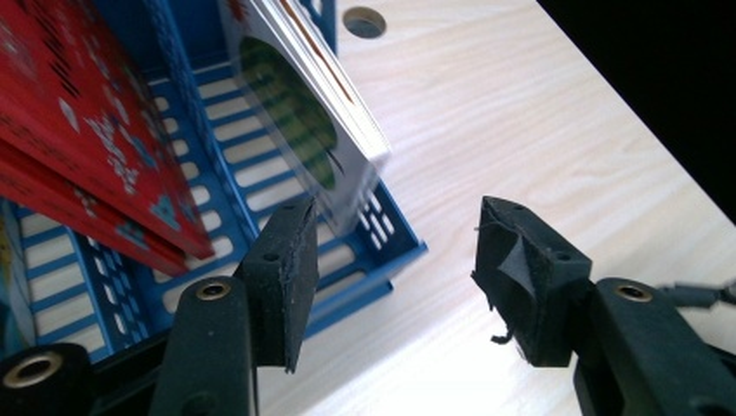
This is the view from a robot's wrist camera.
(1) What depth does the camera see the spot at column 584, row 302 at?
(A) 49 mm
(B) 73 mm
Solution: B
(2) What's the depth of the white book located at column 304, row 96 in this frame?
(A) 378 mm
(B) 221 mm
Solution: B
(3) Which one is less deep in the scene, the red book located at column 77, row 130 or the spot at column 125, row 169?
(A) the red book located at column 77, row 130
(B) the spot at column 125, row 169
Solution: A
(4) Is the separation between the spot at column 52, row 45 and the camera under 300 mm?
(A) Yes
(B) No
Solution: A
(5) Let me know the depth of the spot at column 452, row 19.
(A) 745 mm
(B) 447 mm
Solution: B
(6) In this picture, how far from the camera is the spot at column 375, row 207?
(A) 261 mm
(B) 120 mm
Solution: A
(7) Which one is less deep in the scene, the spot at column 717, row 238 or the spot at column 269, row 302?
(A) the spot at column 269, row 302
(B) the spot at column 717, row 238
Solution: A
